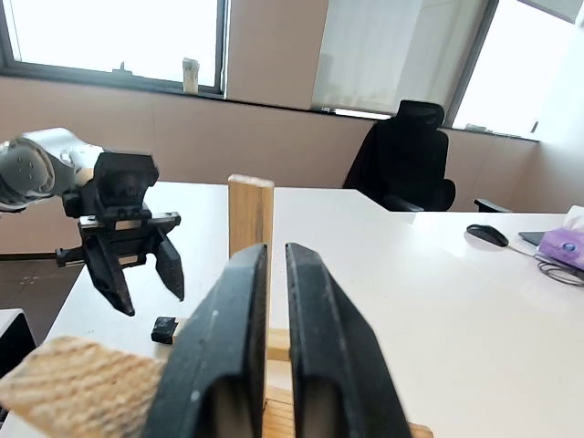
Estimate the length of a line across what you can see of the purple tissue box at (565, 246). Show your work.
Real size ≈ 7.5 cm
Opposite edges: (560, 260), (571, 230)
Size in pixels = sqrt((571 - 560)^2 + (260 - 230)^2) = 32 px
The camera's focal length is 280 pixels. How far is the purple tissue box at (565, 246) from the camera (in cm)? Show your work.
Depth = focal length * real size / size in pixels = 280 * 7.5 / 32 = 65.6 cm
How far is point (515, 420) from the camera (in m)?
0.287
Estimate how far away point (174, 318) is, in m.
0.342
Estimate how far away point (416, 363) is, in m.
0.341
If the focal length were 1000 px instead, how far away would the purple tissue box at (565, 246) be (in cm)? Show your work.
Depth = focal length * real size / size in pixels = 1000 * 7.5 / 32 = 234.4 cm
